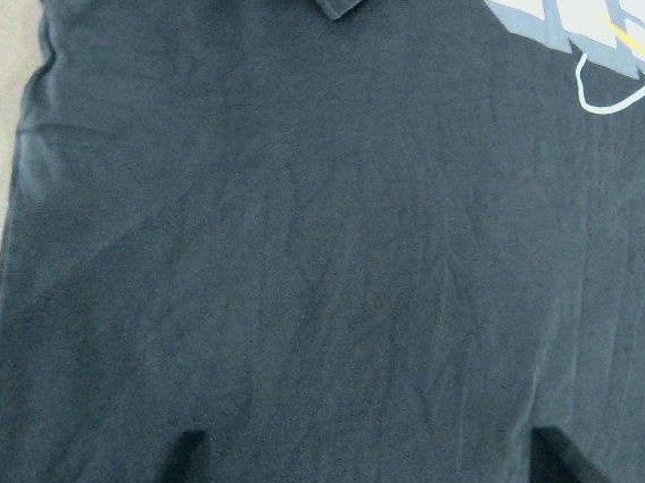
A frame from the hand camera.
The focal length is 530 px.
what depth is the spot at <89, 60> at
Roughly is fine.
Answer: Depth: 8 inches.
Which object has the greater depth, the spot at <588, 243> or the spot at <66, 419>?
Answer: the spot at <588, 243>
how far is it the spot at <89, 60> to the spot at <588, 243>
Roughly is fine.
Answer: Best guess: 10 inches.
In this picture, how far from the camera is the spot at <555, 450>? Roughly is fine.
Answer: Around 5 inches.
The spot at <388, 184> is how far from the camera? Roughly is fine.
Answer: Somewhere near 10 inches.
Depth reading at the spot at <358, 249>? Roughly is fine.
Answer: It's about 9 inches away.
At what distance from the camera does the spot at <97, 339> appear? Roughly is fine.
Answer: It's 7 inches away.
